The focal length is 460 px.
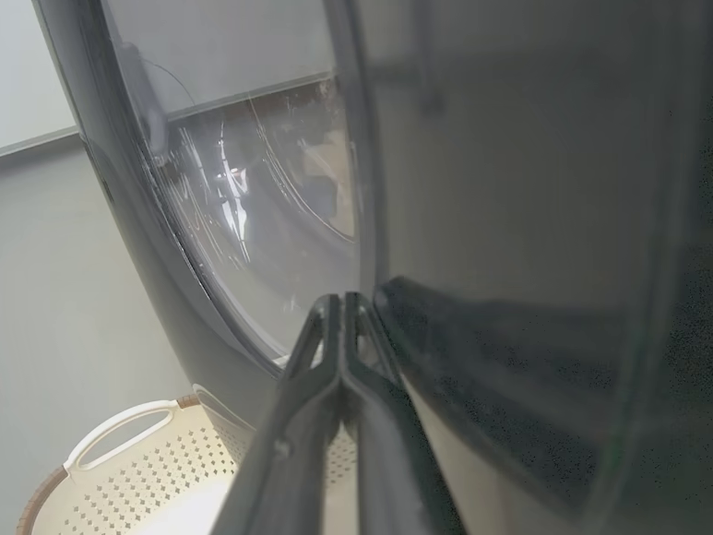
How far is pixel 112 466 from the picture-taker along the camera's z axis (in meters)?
0.448

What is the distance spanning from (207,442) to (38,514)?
154 millimetres

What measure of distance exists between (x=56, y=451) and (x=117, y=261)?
35.6 centimetres

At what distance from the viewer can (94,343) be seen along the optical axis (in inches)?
26.52

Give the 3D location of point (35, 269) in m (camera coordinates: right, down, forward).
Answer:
(-0.560, 0.005, 0.774)

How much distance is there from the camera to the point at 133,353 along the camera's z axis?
0.668 metres

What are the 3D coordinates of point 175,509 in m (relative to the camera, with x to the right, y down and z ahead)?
(-0.202, 0.270, 0.512)

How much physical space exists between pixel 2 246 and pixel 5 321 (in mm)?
206

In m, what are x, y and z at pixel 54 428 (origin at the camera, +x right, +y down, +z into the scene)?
(-0.381, 0.204, 0.568)

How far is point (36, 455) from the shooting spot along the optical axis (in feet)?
1.776

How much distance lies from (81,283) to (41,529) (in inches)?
18.01

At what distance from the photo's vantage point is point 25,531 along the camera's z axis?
380 mm

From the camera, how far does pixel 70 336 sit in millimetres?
677

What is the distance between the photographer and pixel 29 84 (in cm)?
105.1

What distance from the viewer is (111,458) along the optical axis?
17.37 inches

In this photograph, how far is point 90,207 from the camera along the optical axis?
924 millimetres
